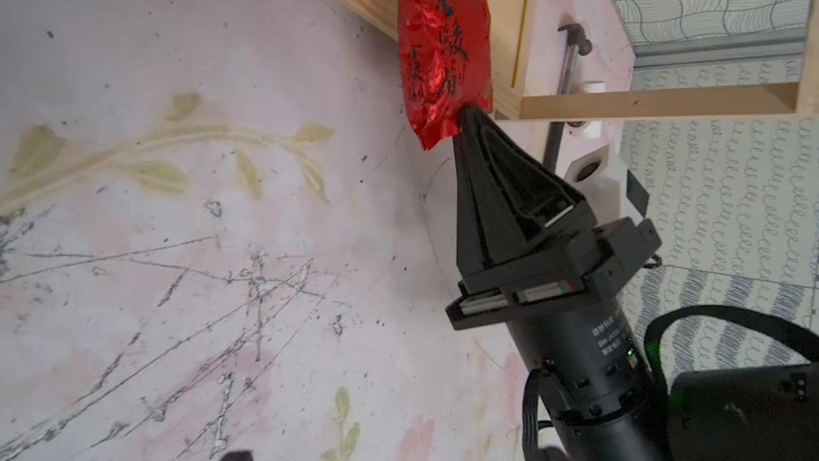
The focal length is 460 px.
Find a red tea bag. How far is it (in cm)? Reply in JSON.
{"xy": [444, 17], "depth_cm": 21.7}
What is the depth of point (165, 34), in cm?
19.1
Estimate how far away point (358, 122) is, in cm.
28.3
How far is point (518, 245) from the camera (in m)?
0.213
